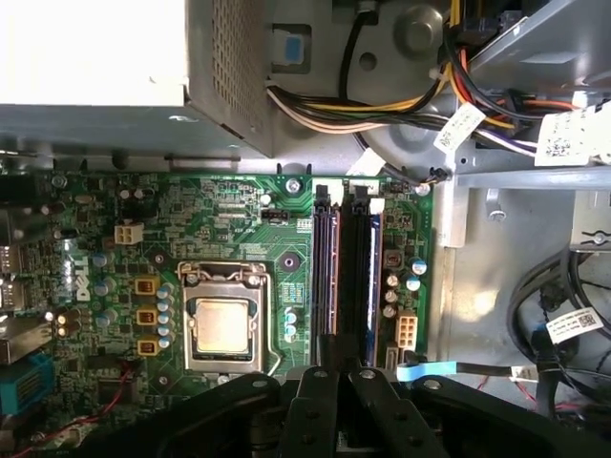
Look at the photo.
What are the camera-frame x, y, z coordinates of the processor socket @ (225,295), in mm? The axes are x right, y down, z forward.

-46, 35, 214

